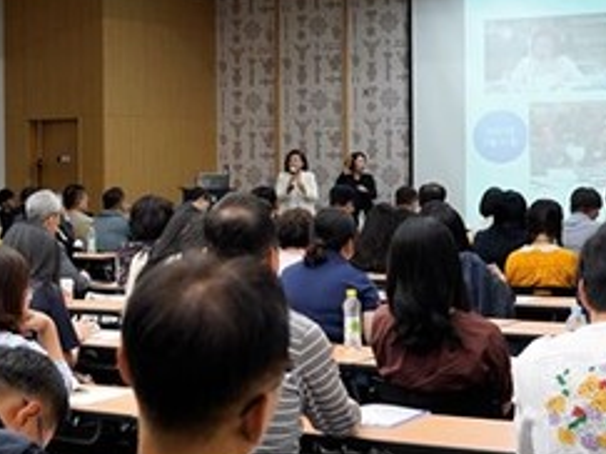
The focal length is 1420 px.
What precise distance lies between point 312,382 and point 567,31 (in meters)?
11.1

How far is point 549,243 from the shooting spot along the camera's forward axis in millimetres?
8136

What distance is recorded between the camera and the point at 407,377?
14.5 feet

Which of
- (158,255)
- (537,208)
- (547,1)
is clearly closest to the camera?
(158,255)

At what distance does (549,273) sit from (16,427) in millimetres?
5850

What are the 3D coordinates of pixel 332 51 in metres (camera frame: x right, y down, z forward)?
(0.33, -1.96, 16.02)

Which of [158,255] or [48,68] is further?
[48,68]

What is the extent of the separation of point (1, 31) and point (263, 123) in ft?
10.3

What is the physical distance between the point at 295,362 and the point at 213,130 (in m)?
13.2

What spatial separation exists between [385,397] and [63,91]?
1149 centimetres

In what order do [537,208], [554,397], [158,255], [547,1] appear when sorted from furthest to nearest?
[547,1]
[537,208]
[158,255]
[554,397]

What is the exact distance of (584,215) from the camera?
1002 centimetres

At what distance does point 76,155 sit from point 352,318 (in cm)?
1011

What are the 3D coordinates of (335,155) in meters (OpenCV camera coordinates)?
(0.36, -0.80, 16.08)

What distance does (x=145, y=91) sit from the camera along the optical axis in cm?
1574

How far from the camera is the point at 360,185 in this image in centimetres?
1499

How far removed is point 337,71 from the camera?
16.0 m

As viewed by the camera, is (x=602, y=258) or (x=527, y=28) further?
(x=527, y=28)

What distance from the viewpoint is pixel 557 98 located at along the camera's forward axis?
14.4m

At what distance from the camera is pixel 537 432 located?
302 cm

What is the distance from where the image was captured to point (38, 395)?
96.5 inches

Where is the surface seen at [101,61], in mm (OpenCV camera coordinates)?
(-2146, -1759, 15157)

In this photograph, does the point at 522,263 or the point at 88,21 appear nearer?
the point at 522,263
